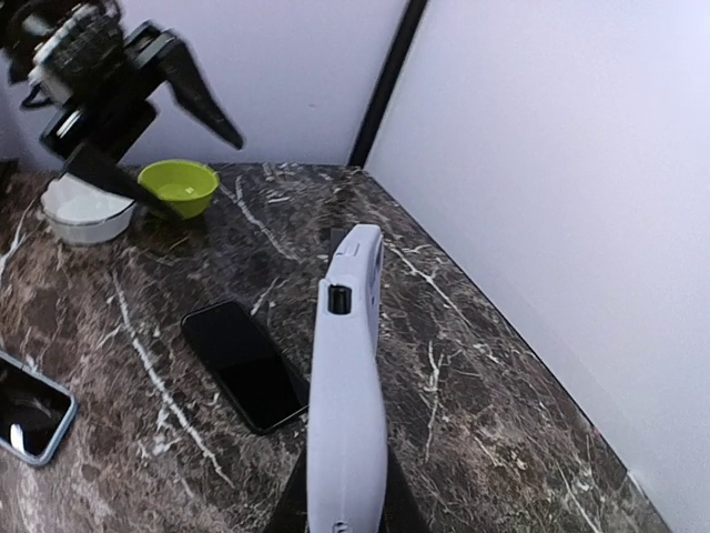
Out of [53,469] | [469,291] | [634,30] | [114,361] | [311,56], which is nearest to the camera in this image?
[53,469]

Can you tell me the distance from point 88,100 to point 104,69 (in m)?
0.04

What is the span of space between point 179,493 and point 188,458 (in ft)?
0.11

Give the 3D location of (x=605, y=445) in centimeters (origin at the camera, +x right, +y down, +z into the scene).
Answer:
(37.1, 25.4, 41.1)

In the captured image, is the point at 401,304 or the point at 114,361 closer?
the point at 114,361

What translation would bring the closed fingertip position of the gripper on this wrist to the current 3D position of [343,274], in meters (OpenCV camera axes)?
(-0.001, -0.050, 0.012)

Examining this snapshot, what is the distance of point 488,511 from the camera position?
0.31 metres

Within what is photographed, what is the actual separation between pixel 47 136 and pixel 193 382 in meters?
0.25

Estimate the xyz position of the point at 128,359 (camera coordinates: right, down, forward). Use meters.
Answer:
(-0.208, 0.089, 0.318)

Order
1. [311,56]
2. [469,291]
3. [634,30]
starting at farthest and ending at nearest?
[311,56] → [469,291] → [634,30]

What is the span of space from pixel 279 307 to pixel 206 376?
0.13 metres

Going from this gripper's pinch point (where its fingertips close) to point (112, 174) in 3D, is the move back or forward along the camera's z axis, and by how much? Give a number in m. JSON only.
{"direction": "forward", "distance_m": 0.094}

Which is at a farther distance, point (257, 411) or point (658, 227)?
point (658, 227)

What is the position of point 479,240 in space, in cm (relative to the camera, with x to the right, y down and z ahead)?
(23.4, -4.6, 62.9)

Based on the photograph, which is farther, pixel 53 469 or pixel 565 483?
pixel 565 483

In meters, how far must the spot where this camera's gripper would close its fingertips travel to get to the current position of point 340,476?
0.04

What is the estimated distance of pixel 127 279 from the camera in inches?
15.33

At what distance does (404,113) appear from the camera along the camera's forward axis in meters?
0.74

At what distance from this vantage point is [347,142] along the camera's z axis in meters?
0.84

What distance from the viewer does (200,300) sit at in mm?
407

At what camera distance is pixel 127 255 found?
1.361 feet

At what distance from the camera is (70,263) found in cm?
37.3

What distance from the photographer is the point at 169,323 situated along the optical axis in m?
0.37

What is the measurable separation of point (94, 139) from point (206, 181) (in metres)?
0.35

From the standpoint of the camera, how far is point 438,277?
59.3cm

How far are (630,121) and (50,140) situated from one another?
0.62 m

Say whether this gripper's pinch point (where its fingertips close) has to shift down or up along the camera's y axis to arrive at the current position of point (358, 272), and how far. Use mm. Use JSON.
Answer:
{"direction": "up", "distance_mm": 50}
